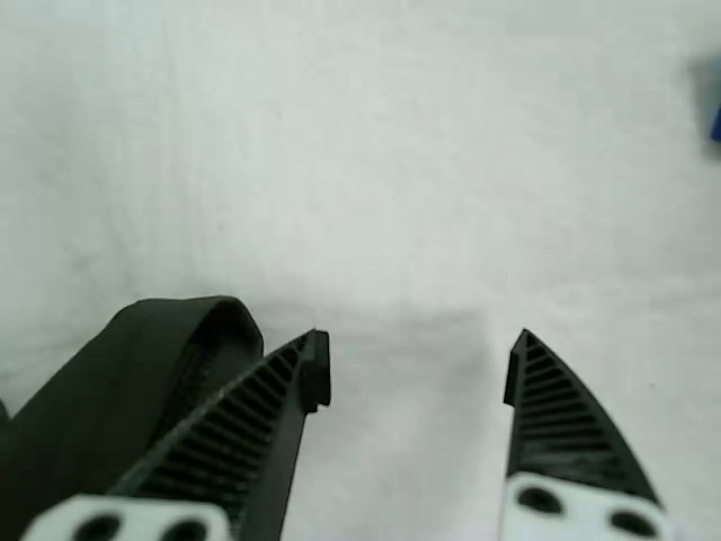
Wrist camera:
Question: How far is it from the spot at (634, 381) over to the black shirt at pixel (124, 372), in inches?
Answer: It comes to 4.9 in.

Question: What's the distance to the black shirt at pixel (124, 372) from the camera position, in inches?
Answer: Estimated at 4.5 in.

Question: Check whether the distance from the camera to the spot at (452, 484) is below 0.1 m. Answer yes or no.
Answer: no

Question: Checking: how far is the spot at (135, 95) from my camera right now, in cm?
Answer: Roughly 15.9 cm.

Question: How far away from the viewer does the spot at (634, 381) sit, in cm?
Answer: 13.2 cm from the camera.

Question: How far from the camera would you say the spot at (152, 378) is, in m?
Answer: 0.114 m.

